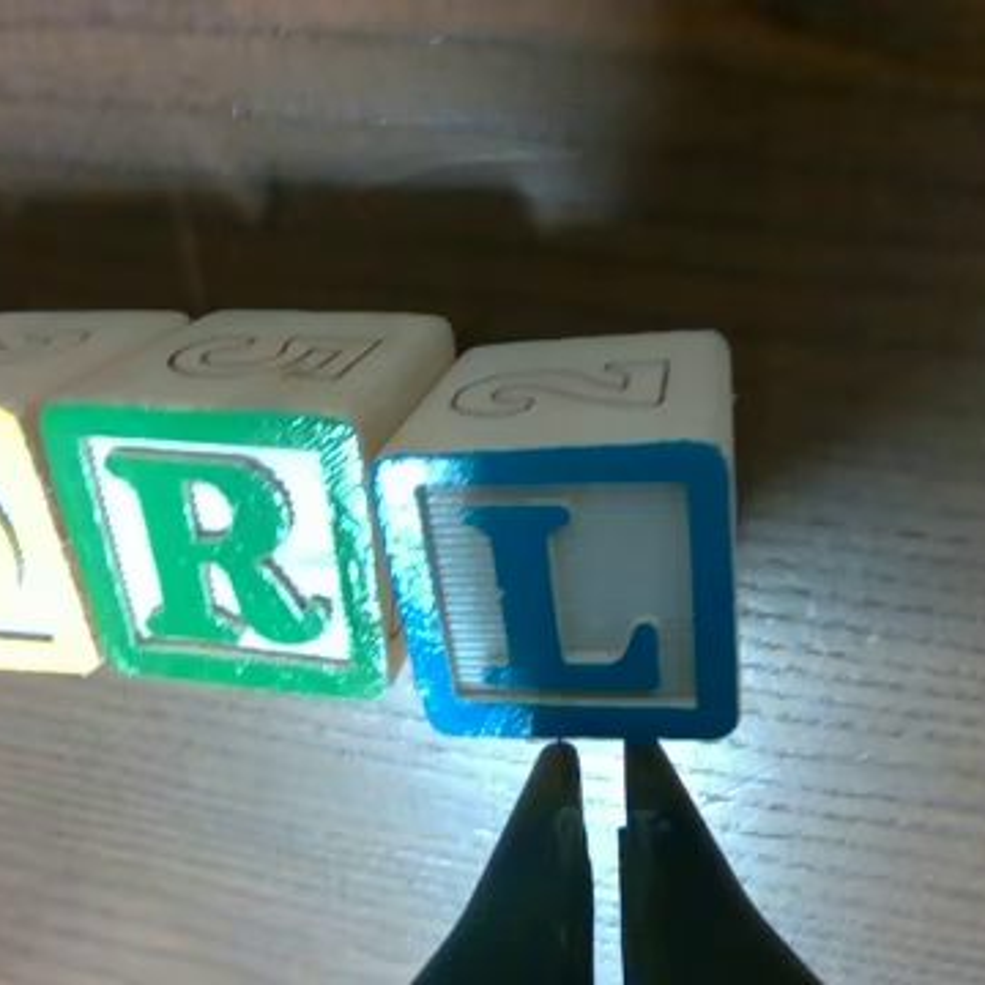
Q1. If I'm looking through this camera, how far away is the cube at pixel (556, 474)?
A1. Approx. 73mm

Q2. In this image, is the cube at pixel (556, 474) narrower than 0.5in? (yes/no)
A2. No

